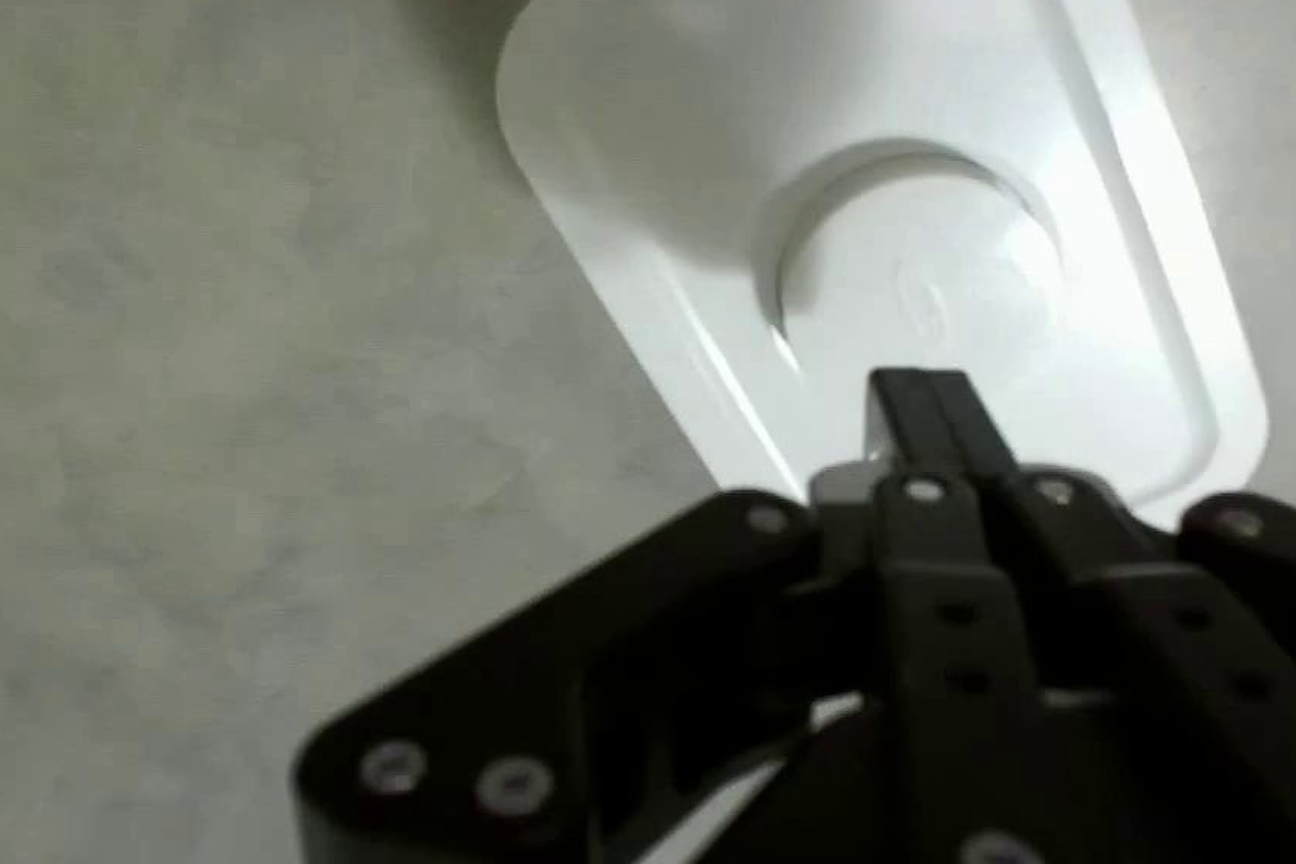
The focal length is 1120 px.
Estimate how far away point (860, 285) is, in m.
0.213
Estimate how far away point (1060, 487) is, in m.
0.128
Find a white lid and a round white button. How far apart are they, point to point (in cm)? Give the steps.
White lid: at (803, 60), depth ~ 19.8 cm
Round white button: at (926, 274), depth ~ 21.1 cm
Gap in the image plane ~ 4.4 cm
Depth gap = 21.1 - 19.8 = 1.3 cm
Straight-line distance = sqrt(gap in the image plane**2 + depth gap**2) = sqrt(4.4**2 + 1.3**2) = 4.6 cm
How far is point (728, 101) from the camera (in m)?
0.202
